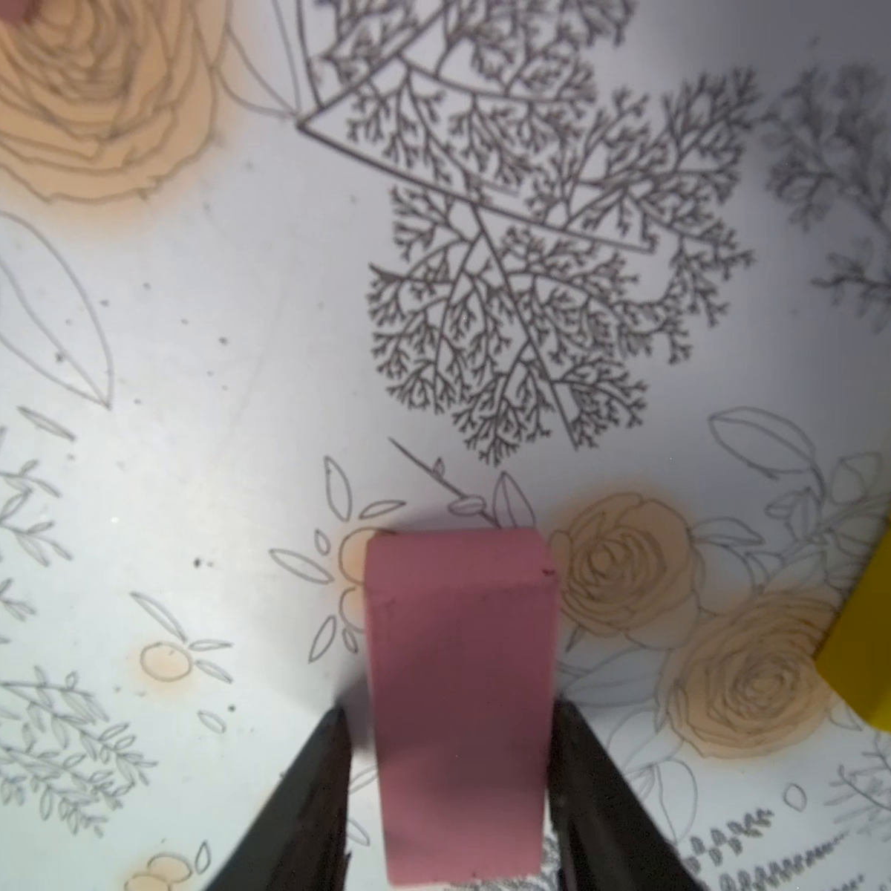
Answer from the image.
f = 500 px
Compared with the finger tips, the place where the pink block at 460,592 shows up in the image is higher.
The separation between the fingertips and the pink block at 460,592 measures 0.039 m.
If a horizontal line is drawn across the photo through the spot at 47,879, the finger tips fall above it.
